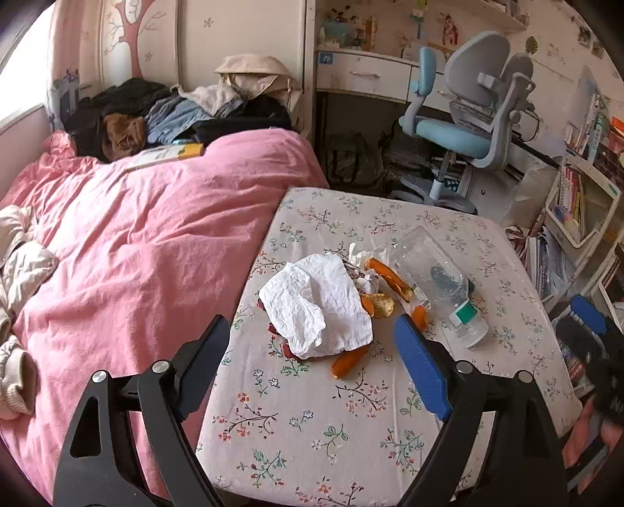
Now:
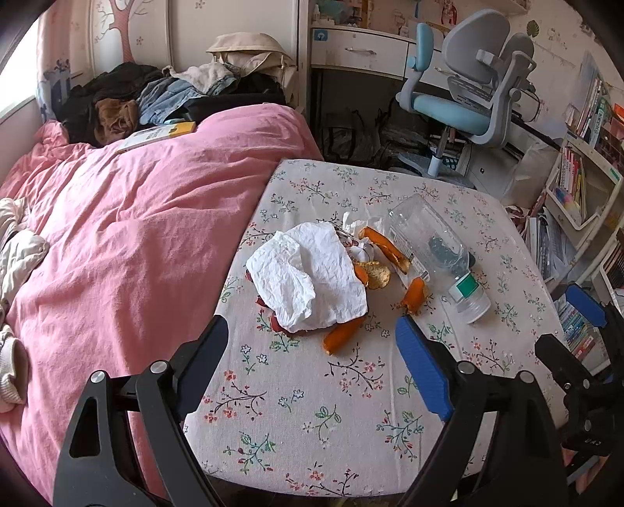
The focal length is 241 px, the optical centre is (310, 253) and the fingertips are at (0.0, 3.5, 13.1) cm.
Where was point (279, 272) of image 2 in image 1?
[291, 303]
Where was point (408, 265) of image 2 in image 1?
[411, 294]
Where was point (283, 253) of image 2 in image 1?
[295, 284]
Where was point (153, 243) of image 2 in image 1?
[167, 269]
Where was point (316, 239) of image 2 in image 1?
[325, 271]
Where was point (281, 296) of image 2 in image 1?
[293, 326]
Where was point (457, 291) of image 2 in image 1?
[456, 318]
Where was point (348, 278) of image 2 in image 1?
[356, 309]
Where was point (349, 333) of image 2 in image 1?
[355, 359]
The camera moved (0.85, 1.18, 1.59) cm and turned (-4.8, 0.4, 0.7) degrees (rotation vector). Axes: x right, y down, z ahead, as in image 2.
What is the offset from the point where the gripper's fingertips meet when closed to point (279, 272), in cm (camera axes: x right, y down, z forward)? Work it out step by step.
In image 1: (291, 303)
Lens distortion: small
Without the rotation = (291, 303) rotated by (4.8, -0.4, -0.7) degrees = (290, 283)
Parallax in x = 290 − 279 = 11 px
Pixels from centre = 290 − 310 = -20 px
Depth = (focal length × move right − pixels from centre × move ahead) ÷ parallax = (241 × 0.85 − (-20) × 1.59) ÷ 11 = (204.85 − (-31.8)) ÷ 11 = 236.65 ÷ 11 = 21.5 cm
Right of the camera = (x − centre x) × depth ÷ focal length = (279 − 310) × 21.5 ÷ 241 = -2.8 cm
Down from the camera = (y − centre y) × depth ÷ focal length = (272 − 253) × 21.5 ÷ 241 = 1.7 cm
Offset = (right, down, depth) − fingertips = (-2.8, 1.7, 21.5) − (0.0, 3.5, 13.1) = (-2.8, -1.8, 8.4) cm
Would closing now pinch that exact spot? no
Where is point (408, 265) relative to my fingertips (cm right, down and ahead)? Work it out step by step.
In image 1: (411, 294)
Lens distortion: small
Without the rotation = (411, 294) rotated by (4.8, -0.4, -0.7) degrees = (408, 272)
Parallax in y = 272 − 265 = 7 px, too small to triangulate
Estimated depth ≈ 26.3 cm
Right of the camera ≈ 11.4 cm
Down from the camera ≈ 1.3 cm
Offset = (right, down, depth) − fingertips = (11.4, 1.3, 26.3) − (0.0, 3.5, 13.1) = (11.4, -2.2, 13.2) cm
Would closing now pinch that exact spot? no
